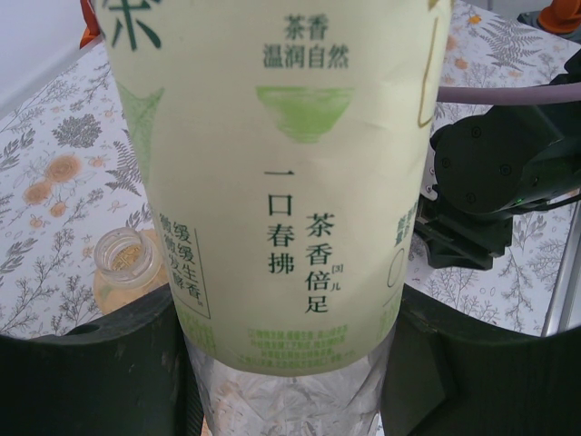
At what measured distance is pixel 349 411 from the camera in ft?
0.310

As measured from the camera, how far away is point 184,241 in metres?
0.067

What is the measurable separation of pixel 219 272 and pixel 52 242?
420 millimetres

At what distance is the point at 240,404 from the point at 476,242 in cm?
28.4

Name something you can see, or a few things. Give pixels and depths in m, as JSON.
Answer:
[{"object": "uncapped amber bottle", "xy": [123, 259], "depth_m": 0.185}, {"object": "green-printed label", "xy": [273, 182], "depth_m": 0.056}]

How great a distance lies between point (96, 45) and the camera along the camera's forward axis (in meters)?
0.541

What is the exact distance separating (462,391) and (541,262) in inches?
17.15

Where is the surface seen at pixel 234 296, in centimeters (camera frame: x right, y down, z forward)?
(-1.0, 1.5, 6.8)

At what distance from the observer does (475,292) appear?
0.390 metres

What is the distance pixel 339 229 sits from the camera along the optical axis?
0.202 feet

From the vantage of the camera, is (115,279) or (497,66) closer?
(115,279)

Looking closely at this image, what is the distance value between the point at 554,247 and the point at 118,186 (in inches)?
20.84

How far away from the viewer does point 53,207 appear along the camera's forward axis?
0.419 meters

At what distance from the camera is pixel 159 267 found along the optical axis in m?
0.197

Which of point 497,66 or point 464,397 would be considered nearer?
point 464,397

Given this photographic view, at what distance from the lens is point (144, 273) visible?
0.189 m

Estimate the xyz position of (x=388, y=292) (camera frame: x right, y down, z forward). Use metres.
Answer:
(0.022, 0.016, 0.078)

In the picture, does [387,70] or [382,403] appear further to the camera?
[382,403]
